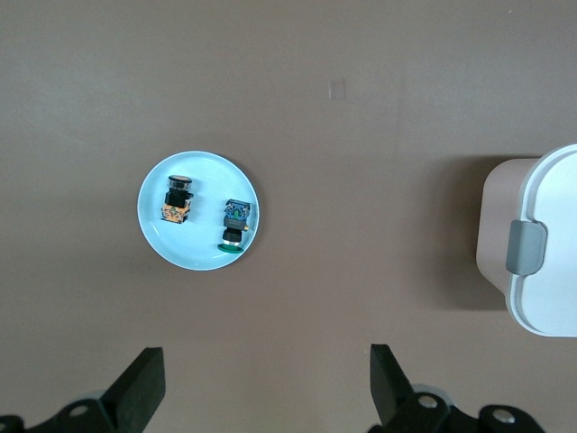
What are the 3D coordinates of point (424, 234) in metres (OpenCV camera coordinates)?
(0.212, 0.023, 0.555)

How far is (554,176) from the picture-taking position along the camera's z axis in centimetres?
38.7

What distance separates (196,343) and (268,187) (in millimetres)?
294

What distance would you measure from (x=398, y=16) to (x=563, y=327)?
1.513ft

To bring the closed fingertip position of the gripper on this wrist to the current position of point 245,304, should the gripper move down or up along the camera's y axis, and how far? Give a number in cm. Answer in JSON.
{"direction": "down", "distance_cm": 7.7}

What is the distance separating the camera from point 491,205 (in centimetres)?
49.7

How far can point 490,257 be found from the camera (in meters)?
0.492

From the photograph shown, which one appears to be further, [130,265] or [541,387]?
[541,387]

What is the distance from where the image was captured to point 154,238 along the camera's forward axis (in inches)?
21.47

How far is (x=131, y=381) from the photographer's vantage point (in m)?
0.121

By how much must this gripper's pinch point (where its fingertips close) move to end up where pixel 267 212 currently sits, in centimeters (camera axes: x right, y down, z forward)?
(-2.7, -7.5, 38.4)

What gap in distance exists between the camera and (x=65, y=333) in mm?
589

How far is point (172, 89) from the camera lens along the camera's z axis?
51.0cm

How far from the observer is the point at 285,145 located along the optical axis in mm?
527

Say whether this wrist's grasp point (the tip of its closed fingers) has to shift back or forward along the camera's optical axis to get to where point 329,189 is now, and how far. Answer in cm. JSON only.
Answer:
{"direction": "forward", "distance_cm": 37.6}

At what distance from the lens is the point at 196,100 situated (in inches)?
20.21

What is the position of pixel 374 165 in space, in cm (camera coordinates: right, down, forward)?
(12.7, -8.4, 53.3)

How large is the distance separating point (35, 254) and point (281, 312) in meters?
0.411

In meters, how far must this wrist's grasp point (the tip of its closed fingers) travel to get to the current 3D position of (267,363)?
0.475

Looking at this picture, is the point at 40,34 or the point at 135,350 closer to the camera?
the point at 40,34

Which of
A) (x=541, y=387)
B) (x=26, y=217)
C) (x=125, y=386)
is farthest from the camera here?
(x=541, y=387)

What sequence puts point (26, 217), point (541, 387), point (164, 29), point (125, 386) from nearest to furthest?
point (125, 386)
point (164, 29)
point (26, 217)
point (541, 387)

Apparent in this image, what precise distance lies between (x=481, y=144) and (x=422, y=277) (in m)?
0.225

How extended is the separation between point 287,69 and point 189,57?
0.141 m

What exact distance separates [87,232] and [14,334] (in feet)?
0.754

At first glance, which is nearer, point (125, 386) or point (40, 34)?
point (125, 386)

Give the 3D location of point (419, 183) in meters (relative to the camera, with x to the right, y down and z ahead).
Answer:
(0.198, -0.057, 0.539)
